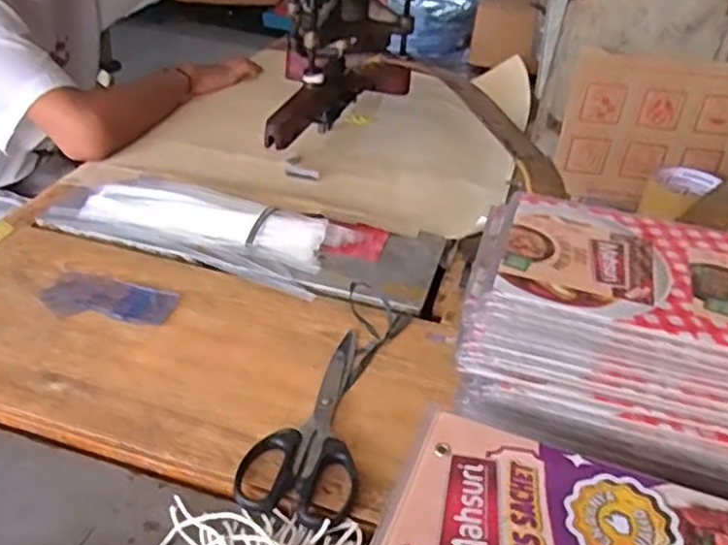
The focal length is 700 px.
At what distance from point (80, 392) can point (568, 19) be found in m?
0.619

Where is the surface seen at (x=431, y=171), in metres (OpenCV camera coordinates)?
(0.085, -0.129, 0.901)

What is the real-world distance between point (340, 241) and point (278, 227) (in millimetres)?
63

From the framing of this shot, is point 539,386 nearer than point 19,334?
Yes

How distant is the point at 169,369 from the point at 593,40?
564 millimetres

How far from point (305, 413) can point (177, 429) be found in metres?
0.091

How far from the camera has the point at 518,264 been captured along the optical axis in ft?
1.361

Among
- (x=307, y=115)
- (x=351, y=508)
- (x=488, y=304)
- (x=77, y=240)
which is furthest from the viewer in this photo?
(x=307, y=115)

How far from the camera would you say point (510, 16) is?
48.06 inches

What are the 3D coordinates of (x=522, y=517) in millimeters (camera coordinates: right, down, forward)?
(78, 121, 351)

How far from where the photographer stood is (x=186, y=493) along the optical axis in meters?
0.452

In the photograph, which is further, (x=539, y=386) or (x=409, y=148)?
(x=409, y=148)

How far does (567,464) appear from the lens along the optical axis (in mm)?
382

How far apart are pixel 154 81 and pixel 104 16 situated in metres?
0.317

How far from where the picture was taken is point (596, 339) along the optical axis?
1.259 ft

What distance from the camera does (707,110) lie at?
785 millimetres

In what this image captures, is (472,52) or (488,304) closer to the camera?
(488,304)

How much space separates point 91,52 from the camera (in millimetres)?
1140

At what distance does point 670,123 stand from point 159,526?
0.669 metres

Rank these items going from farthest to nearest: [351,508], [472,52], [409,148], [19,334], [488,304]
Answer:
[472,52] > [409,148] > [19,334] > [351,508] > [488,304]

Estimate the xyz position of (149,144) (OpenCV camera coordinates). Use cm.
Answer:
(-26.3, -15.8, 84.9)

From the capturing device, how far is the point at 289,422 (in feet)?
1.655

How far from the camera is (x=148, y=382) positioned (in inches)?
20.36
